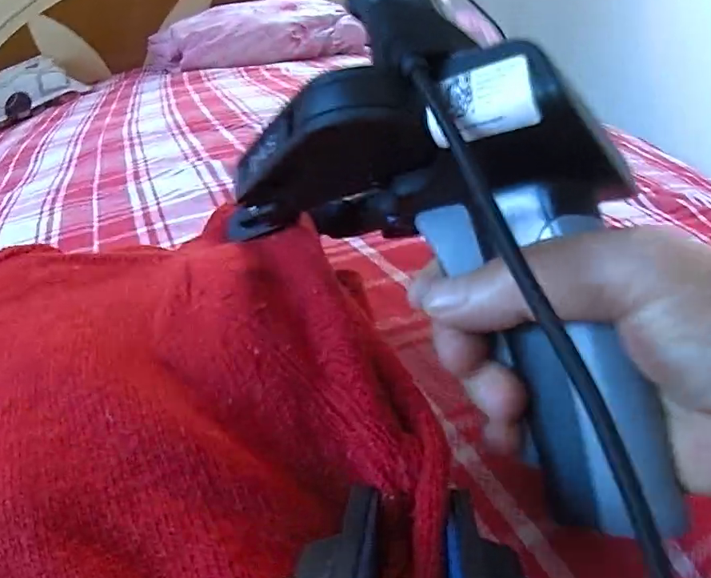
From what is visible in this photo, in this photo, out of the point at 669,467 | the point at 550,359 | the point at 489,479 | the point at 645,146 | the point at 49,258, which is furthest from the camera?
the point at 645,146

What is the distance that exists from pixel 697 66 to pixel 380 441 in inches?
65.14

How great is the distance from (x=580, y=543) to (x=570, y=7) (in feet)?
6.67

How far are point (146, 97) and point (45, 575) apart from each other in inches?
40.63

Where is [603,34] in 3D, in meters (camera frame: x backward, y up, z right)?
(-1.465, 0.991, 0.857)

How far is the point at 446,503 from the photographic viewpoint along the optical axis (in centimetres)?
10.0

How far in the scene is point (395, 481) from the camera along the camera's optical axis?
4.31 inches

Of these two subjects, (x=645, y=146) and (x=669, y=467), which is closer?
(x=669, y=467)

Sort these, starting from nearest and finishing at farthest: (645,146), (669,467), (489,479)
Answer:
1. (669,467)
2. (489,479)
3. (645,146)

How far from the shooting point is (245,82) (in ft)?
3.08

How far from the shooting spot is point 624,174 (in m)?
0.13

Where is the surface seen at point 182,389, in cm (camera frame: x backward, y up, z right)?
(-13.1, -2.7, -4.9)

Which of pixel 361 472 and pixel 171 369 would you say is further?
pixel 171 369

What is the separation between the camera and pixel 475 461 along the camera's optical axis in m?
0.17

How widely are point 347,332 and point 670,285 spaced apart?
0.09m

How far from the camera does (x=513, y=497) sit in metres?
0.15

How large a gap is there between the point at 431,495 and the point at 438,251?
7.9 centimetres

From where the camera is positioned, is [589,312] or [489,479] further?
[489,479]

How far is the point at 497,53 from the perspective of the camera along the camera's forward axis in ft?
0.38

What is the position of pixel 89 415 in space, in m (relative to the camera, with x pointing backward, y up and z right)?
(-0.117, -0.031, -0.074)

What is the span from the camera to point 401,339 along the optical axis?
228mm

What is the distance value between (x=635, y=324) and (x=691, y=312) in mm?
15

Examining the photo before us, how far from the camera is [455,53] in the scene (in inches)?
5.03
